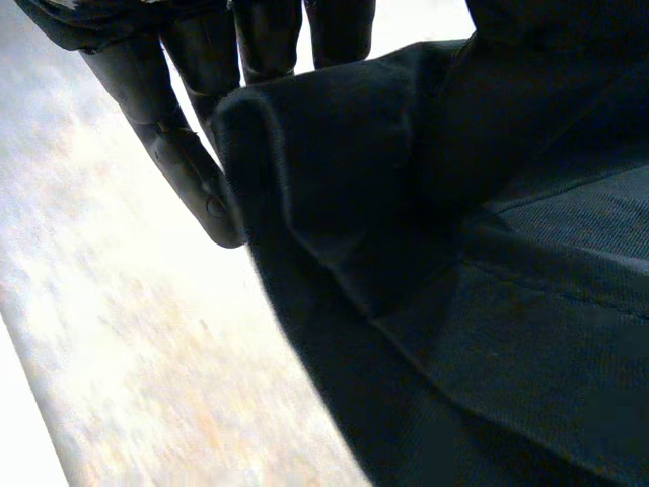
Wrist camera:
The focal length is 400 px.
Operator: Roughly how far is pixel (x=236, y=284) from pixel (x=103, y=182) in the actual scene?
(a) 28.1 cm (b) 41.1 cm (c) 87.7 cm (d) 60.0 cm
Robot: (a) 28.1 cm
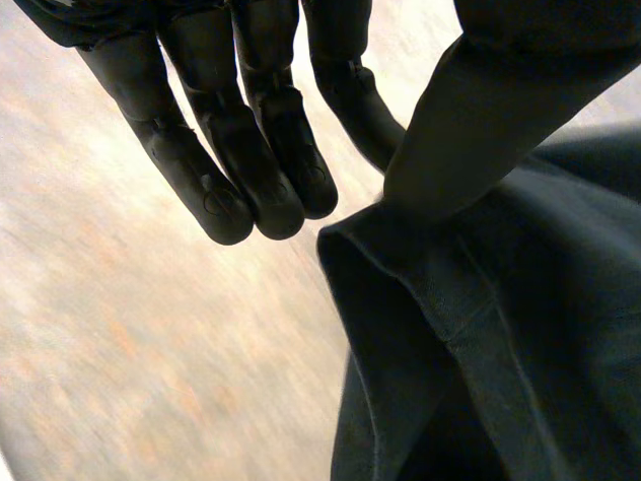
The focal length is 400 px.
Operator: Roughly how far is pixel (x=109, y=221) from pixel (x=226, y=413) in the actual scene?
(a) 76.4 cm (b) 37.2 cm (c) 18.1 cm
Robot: (b) 37.2 cm
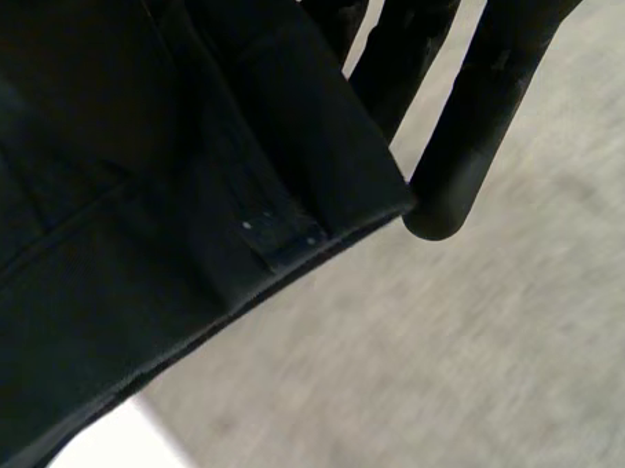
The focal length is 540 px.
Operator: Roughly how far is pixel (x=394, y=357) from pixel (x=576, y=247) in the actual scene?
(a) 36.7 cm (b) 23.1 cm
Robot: (b) 23.1 cm
